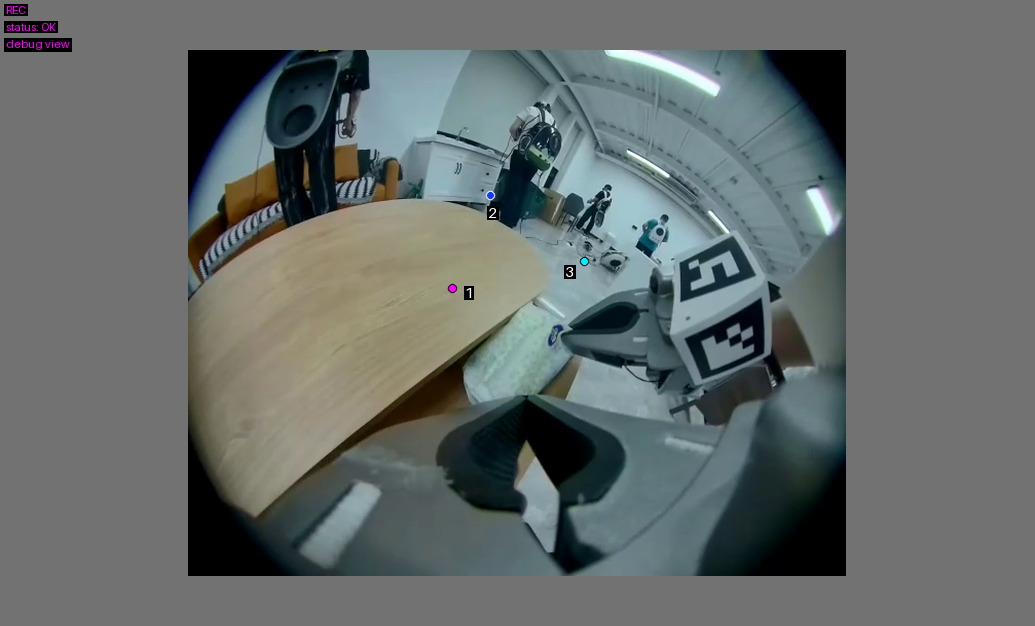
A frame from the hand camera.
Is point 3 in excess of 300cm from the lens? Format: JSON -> {"result": false}
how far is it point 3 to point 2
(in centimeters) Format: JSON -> {"result_cm": 160}
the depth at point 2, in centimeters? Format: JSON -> {"result_cm": 176}
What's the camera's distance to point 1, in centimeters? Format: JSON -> {"result_cm": 17}
